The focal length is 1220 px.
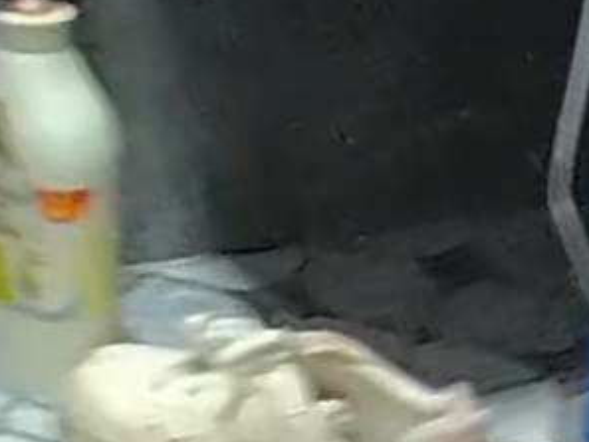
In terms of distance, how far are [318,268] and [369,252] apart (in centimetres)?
5.1

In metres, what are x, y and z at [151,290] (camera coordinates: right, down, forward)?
(-0.106, 0.052, 0.906)

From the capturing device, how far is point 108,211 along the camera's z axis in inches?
27.85

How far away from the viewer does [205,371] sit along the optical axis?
654 millimetres

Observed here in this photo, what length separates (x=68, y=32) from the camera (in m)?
0.703

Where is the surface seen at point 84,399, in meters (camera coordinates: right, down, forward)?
(-0.117, 0.100, 0.677)

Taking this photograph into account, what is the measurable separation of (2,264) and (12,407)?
95 mm

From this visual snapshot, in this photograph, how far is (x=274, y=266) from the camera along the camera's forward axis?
94.0cm

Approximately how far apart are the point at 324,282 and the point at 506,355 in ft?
0.488

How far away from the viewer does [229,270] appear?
36.26 inches

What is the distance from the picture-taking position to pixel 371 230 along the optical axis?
977 mm

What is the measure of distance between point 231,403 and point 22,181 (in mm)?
187

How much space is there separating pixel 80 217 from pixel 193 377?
0.392 feet

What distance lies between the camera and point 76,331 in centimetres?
71.9

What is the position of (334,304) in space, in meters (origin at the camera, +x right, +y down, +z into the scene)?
(0.030, 0.063, 0.920)

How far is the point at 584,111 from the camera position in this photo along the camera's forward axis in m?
0.501

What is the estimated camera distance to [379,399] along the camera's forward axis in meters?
0.640
